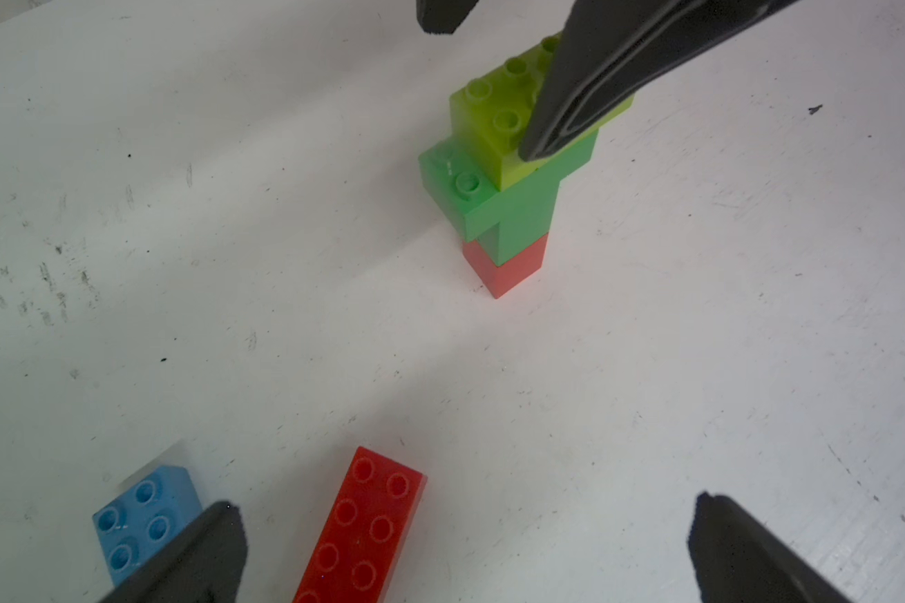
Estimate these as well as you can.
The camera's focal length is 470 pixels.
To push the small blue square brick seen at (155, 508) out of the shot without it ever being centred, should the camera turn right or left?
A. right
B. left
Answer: A
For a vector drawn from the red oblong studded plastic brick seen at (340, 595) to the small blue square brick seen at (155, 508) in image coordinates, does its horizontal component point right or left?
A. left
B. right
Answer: A
